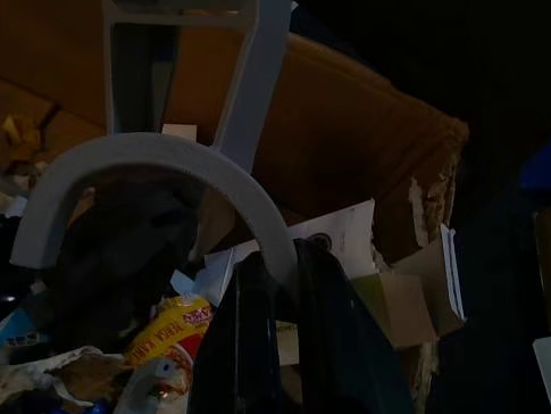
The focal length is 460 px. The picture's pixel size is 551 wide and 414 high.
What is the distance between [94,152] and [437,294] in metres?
0.185

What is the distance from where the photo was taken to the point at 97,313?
0.238 m

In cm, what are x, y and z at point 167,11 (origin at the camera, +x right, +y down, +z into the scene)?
(-3.2, -5.8, 13.5)

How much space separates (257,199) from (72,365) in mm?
179

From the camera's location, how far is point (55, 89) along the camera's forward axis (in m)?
0.391

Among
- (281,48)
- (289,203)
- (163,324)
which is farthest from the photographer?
(289,203)

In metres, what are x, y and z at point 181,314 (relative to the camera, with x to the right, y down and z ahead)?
(-0.057, 0.064, 0.276)

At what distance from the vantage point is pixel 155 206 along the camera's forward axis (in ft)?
0.798

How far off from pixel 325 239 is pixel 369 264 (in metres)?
0.039

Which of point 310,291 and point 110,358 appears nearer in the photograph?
point 310,291

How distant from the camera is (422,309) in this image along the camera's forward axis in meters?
0.234

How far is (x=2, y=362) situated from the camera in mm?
227

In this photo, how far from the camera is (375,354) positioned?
2.98 inches

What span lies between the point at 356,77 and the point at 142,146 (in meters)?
0.216

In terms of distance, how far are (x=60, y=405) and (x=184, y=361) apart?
6.6cm

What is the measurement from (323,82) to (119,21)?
186mm

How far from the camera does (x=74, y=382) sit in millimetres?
229

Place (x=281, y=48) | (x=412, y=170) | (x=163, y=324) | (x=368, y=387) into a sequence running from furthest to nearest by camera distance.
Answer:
(x=412, y=170), (x=163, y=324), (x=281, y=48), (x=368, y=387)

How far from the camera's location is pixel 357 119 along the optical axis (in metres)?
0.309

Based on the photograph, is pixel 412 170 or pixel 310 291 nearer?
pixel 310 291

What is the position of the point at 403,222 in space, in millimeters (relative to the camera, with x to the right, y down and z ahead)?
(77, 9, 287)

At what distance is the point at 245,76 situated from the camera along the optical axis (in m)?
0.116

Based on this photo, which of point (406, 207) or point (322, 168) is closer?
point (406, 207)
